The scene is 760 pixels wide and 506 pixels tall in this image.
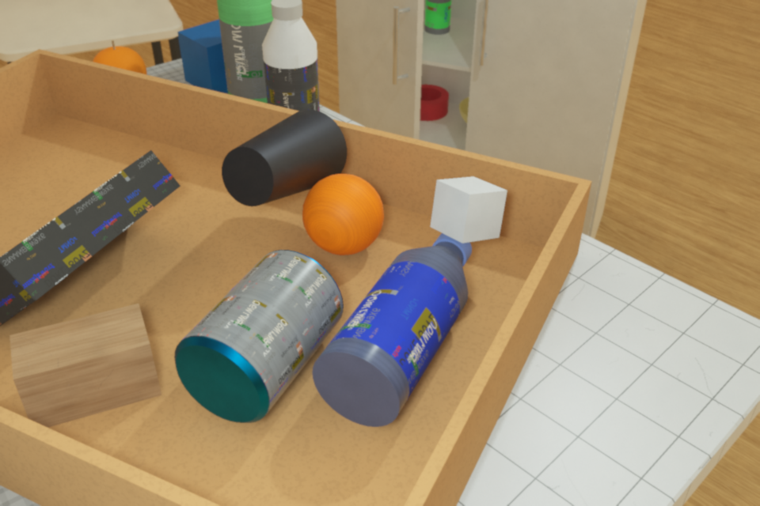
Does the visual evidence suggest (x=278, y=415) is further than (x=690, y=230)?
No

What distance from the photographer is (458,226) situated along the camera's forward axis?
624 mm

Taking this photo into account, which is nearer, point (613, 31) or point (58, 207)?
point (58, 207)

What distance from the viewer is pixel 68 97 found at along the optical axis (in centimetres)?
88.0

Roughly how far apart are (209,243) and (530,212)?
0.282 meters

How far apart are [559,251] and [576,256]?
0.108 m

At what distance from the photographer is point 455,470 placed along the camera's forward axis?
1.540ft

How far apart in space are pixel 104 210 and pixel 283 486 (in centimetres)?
25.7

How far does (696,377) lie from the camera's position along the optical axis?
592 millimetres

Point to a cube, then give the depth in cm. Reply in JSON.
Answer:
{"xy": [468, 209], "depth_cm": 61.4}

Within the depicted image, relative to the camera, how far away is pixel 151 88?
0.815 meters

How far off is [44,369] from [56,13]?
181.4 cm

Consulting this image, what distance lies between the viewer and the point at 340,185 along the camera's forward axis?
663 mm

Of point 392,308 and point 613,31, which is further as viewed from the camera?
point 613,31

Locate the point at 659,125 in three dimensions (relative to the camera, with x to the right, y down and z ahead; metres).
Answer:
(0.888, -0.406, 2.569)

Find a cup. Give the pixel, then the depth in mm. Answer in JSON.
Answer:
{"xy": [285, 159], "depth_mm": 634}

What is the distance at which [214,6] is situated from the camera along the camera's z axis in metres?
3.377

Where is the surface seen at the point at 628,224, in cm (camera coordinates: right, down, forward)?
(65.7, -7.6, 213.7)

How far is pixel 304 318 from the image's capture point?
0.550 meters
